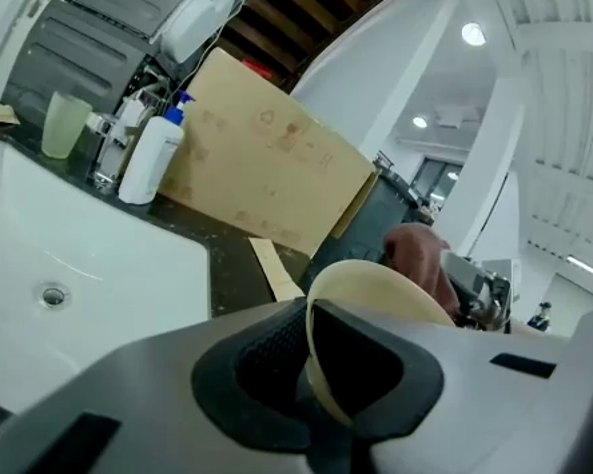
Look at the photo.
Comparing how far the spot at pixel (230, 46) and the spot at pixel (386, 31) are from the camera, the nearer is the spot at pixel (386, 31).
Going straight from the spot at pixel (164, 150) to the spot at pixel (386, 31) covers 158 cm.
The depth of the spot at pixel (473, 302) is 18 cm.
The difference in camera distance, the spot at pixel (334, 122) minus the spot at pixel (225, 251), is 62 cm.
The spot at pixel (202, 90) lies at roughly 31 cm from the camera.
